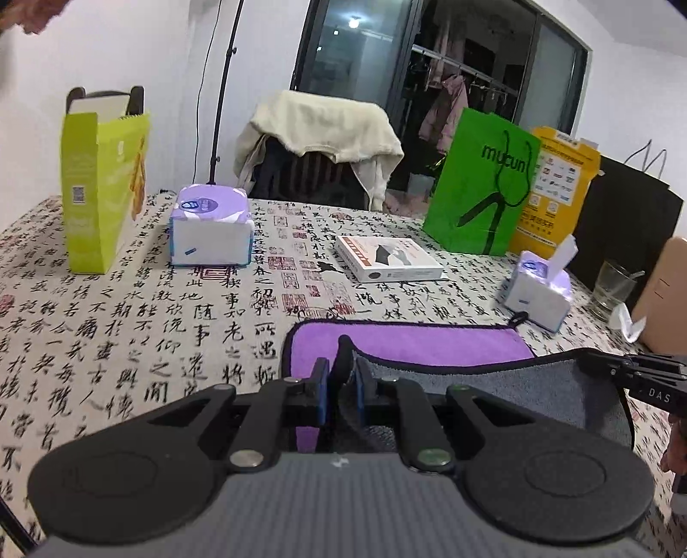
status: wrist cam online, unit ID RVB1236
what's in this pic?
A gripper is at a grey cloth with a purple side on a patterned table, with tissue packs, a flat white box, bags and a glass around it, and a chair draped with a cream cloth behind.

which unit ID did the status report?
The unit ID is RVB1236.

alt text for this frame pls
A black gripper reaches over a table covered in a cloth printed with Chinese characters, with purple and grey fabric, bags and boxes on it.

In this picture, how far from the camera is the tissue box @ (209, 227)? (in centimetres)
32.8 cm.

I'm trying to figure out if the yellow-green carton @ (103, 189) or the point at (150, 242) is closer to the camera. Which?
The yellow-green carton @ (103, 189).

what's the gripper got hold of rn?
The grey cloth with black edging

